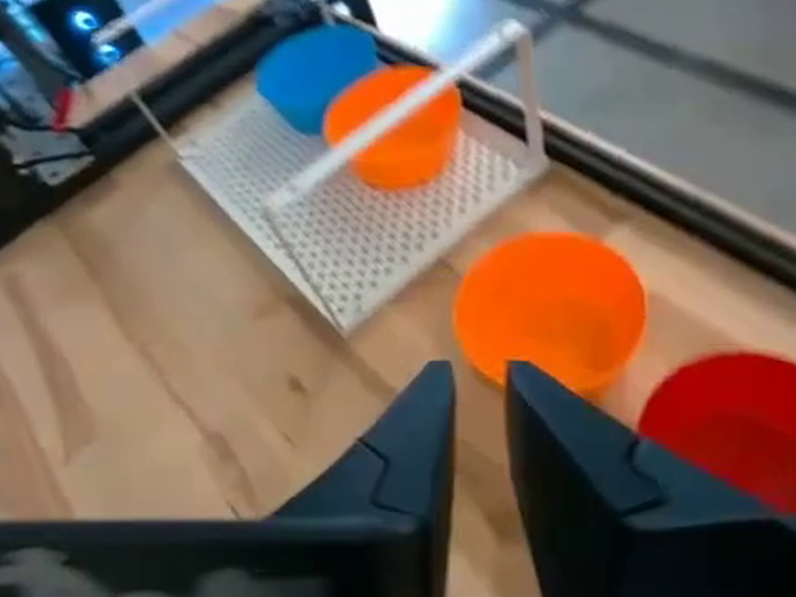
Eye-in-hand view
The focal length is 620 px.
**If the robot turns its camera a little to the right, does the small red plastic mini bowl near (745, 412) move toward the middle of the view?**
yes

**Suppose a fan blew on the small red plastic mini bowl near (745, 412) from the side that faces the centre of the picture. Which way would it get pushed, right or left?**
right

